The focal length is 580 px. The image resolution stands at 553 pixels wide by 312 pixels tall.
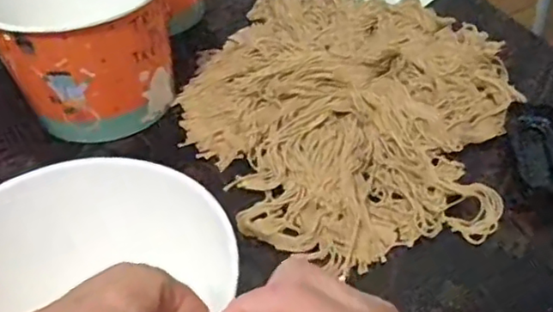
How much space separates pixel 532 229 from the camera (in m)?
0.46

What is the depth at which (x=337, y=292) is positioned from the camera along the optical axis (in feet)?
0.86

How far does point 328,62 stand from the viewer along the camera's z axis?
540 millimetres

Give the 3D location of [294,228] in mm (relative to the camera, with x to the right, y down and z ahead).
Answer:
(15, 58, 467)

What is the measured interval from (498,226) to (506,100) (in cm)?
13.8

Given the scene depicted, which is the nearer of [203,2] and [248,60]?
[248,60]

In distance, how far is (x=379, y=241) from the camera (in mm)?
450

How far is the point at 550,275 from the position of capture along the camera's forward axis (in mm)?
431

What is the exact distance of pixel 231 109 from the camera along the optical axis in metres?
0.55

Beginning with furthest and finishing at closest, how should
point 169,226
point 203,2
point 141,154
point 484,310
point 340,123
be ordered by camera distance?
point 203,2, point 141,154, point 340,123, point 484,310, point 169,226

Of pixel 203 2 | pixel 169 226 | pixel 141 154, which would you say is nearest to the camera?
pixel 169 226

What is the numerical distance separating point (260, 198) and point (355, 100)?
0.12 meters

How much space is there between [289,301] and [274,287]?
11mm

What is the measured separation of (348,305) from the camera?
255 millimetres

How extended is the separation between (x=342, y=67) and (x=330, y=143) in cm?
8.7

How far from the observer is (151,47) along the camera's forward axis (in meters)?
0.52

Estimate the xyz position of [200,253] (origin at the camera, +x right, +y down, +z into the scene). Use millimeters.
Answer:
(-40, 51, 317)

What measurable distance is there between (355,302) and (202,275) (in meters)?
0.09

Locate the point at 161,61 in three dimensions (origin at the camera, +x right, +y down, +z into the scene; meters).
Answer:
(-0.106, -0.088, 0.546)

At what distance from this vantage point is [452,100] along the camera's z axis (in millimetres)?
537

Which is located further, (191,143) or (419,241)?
(191,143)

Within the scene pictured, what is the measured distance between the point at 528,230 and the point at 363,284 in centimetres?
14.8
